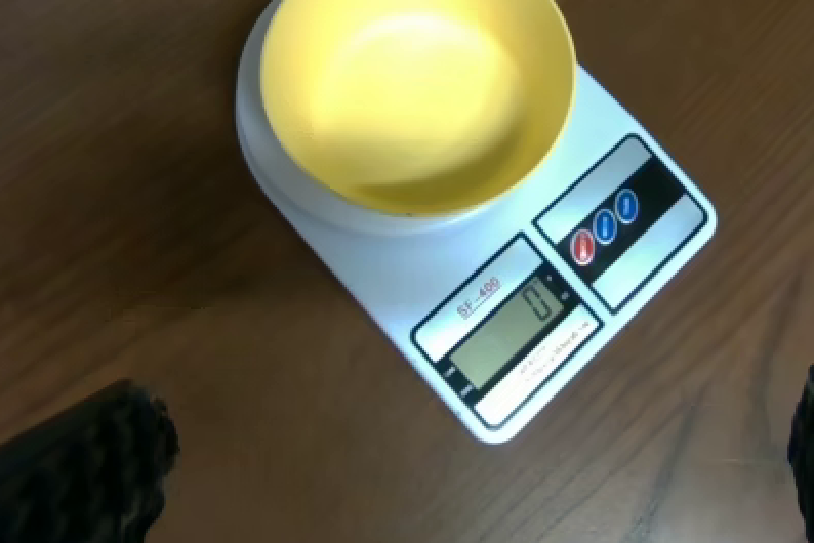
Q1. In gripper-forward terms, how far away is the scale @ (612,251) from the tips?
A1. Projected onto the approach axis, the distance from the fingertips to the scale @ (612,251) comes to 18.8 centimetres.

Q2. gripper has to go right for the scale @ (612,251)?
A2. Yes

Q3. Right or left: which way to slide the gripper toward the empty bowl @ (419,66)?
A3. Compared with the jaws, the empty bowl @ (419,66) is off to the left.

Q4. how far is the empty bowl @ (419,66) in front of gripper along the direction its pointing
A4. Along the tool axis, the empty bowl @ (419,66) sits beyond the tool tip by 21.9 centimetres.

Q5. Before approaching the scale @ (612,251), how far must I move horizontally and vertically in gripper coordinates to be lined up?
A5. The alignment correction needed for the scale @ (612,251) in the gripper frame is 5.9 centimetres to the right and 9.0 centimetres down.

